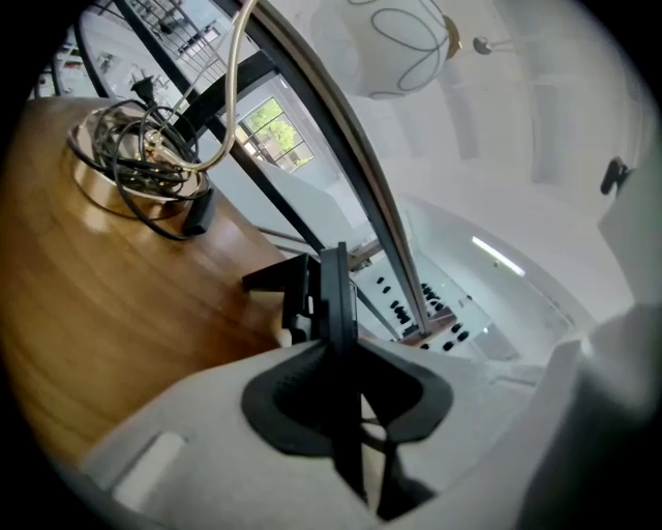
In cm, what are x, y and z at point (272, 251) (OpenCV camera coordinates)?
(-12.9, -2.6, 30.3)

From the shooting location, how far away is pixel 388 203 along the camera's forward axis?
1.259ft

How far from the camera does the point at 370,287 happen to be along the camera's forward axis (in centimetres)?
432.8

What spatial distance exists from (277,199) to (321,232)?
180.9 cm

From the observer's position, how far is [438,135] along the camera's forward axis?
2422mm

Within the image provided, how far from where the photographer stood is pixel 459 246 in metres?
3.387

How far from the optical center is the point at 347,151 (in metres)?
0.296

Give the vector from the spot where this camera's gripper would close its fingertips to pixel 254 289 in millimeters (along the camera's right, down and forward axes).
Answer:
(-110, -21, 72)

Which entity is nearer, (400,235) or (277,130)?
(400,235)

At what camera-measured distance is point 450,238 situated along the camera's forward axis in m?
3.592

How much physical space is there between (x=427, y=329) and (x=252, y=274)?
132.4cm

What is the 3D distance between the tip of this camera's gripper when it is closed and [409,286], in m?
0.590

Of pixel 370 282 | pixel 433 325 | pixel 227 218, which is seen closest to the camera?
pixel 227 218

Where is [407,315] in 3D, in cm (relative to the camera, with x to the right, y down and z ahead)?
(162.8, 119.1, 334.6)

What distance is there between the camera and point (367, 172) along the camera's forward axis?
32.5 cm

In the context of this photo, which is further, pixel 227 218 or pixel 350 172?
pixel 350 172

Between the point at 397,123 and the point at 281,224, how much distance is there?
390.7cm

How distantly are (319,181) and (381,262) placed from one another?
11.535 feet

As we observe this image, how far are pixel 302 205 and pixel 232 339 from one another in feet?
6.124

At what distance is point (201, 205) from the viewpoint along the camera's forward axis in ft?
0.441

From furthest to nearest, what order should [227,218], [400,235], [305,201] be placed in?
[305,201] → [400,235] → [227,218]

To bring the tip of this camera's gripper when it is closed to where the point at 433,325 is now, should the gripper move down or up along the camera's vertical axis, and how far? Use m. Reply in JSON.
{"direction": "down", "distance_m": 0.497}

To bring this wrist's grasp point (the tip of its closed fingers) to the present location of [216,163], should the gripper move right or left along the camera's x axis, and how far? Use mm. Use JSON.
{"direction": "left", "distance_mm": 125}

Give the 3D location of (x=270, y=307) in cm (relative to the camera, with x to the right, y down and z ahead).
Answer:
(-9.3, 6.2, 20.6)

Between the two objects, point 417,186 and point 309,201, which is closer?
point 309,201

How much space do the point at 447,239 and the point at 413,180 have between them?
1.857 metres

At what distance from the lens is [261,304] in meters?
0.192
